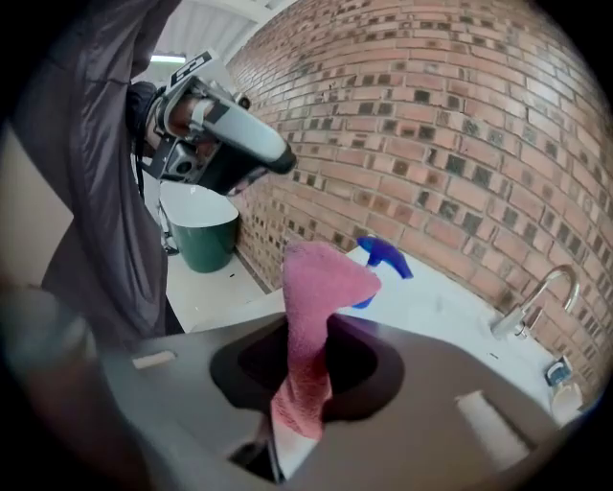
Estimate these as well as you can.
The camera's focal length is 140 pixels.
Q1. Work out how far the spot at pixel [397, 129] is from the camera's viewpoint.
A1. 0.329m.

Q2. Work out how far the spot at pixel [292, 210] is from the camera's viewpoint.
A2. 0.725m.

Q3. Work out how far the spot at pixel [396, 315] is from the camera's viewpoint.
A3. 0.254m.

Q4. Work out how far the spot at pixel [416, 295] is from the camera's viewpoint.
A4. 0.312m.

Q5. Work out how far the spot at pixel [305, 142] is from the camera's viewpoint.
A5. 0.574m.

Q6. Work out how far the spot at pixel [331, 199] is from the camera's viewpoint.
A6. 0.553m.

